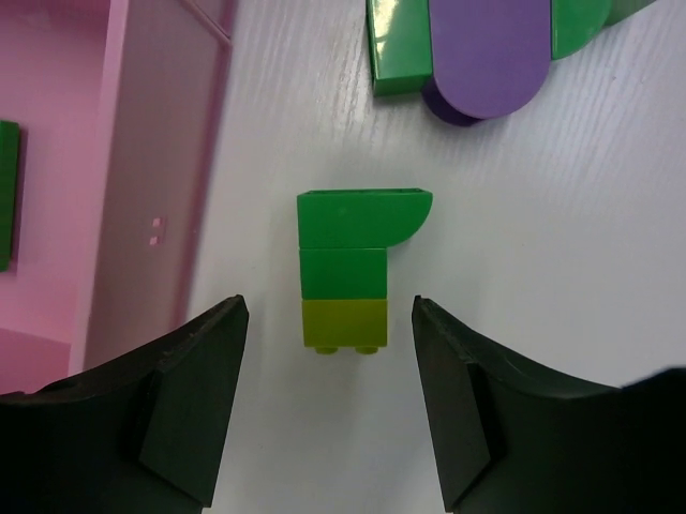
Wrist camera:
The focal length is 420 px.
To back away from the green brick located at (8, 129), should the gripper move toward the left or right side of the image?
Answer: right
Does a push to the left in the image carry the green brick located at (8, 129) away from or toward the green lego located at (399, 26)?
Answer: away from
